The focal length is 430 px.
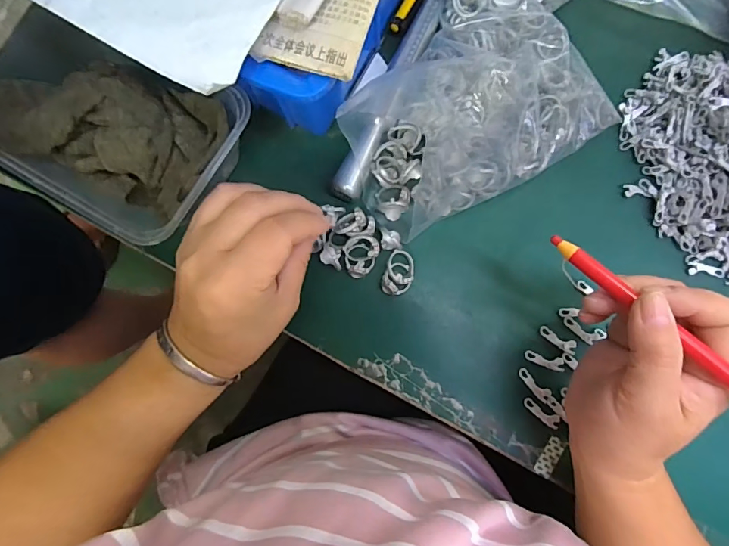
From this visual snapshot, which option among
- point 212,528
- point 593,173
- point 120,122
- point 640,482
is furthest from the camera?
point 593,173

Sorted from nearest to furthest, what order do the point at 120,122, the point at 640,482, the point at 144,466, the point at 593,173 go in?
the point at 640,482 < the point at 144,466 < the point at 120,122 < the point at 593,173

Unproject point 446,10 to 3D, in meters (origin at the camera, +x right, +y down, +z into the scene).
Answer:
(0.061, -0.192, 0.312)

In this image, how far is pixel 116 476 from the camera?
9.83 inches

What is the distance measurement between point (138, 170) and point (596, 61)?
341mm

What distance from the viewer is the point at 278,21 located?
0.760 feet

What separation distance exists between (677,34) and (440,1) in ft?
0.632

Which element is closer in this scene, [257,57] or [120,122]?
[257,57]

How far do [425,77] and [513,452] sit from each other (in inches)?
10.72

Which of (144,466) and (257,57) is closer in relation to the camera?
(257,57)

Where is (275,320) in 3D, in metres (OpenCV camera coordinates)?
(-0.051, 0.027, 0.255)

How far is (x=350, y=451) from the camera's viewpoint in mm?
289

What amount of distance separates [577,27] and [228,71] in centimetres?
26.9

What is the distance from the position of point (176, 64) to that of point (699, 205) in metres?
0.348

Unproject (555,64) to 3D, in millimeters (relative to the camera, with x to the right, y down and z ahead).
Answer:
(135, -147, 295)

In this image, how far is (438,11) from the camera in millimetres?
313

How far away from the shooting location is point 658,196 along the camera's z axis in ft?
0.999

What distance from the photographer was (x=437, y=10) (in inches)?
12.33

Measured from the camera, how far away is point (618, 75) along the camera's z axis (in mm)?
322

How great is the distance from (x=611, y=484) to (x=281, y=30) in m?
0.303

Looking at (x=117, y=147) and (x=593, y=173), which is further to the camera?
(x=593, y=173)

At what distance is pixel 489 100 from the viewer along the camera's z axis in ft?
0.973

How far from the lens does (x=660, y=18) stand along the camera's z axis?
325 mm
